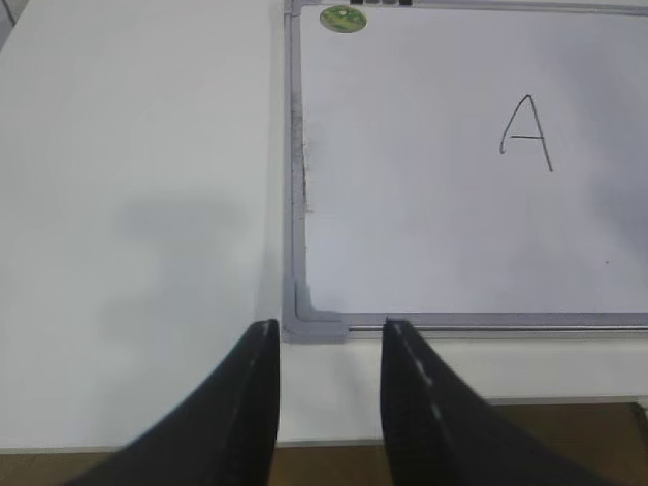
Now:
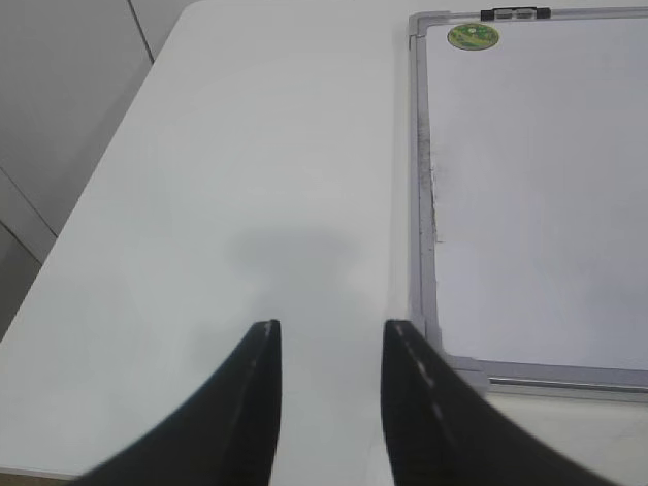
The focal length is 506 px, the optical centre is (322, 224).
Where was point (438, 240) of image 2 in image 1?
[308, 210]
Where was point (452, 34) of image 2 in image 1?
[324, 15]
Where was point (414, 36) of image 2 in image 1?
[288, 15]
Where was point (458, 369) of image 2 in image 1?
[323, 321]
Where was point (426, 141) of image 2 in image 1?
[299, 118]
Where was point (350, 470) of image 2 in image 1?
hidden
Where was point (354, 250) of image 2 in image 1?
[232, 220]
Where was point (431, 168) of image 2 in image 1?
[303, 143]
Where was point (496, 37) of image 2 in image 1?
[364, 21]
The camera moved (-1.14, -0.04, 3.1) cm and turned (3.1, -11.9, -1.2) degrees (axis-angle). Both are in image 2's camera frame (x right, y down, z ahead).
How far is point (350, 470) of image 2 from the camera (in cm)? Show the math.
Same point in image 1: hidden, so can't triangulate
Depth ≈ 29.4 cm
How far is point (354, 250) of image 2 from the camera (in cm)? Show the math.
Same point in image 1: (232, 220)
Lens distortion: small
Corrected for the turn = (232, 220) rotated by (-3.1, 11.9, 1.2) degrees = (338, 247)
Disparity in x = 338 - 354 = -16 px
Pixels from centre = 338 - 322 = 16 px
Depth = (focal length · move right - pixels from centre · move ahead) / disparity = (506 · (-1.14) - 16 · 3.1) / (-16) = (-576.84 - 49.6) / (-16) = -626.44 / (-16) = 39.2 cm
